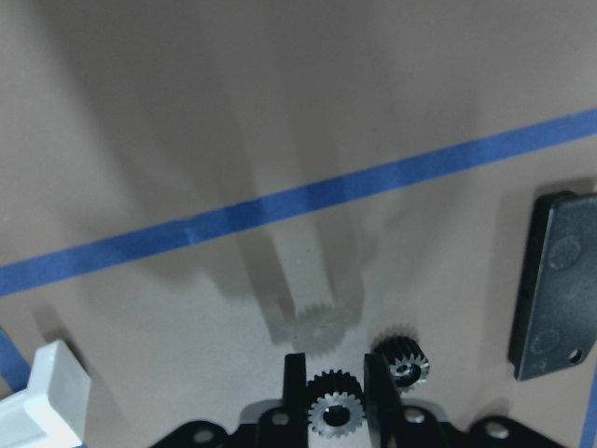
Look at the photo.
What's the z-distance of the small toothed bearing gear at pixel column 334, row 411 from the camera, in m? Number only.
0.154

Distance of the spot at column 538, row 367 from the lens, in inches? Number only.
7.5

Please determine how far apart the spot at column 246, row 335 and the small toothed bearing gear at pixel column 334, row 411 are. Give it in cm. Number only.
4.1

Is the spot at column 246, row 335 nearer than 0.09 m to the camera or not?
no

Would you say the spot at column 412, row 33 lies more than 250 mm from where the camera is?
no

